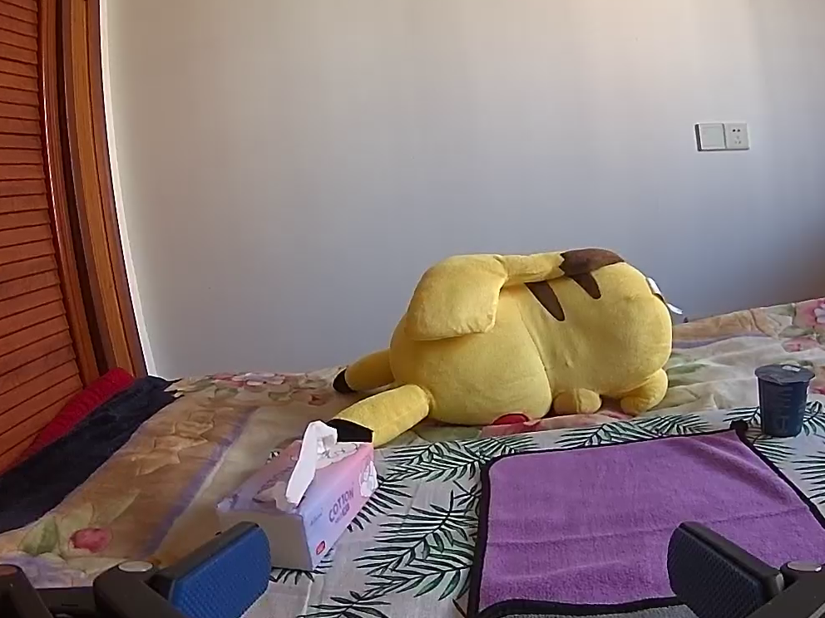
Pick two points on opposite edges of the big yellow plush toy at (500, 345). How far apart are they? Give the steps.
Actual span: about 20.8 cm
Endpoints: (489, 255), (509, 413)
Apparent span = sqrt((509 - 489)^2 + (413 - 255)^2) = 159 px
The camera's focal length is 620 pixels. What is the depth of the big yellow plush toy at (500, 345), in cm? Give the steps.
Depth = focal length * actual span / apparent span = 620 * 20.8 / 159 = 81.1 cm
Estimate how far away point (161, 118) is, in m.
1.63
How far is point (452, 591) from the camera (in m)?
0.42
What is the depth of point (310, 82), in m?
1.61
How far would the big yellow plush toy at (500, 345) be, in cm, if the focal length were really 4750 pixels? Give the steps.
Depth = focal length * actual span / apparent span = 4750 * 20.8 / 159 = 621.4 cm
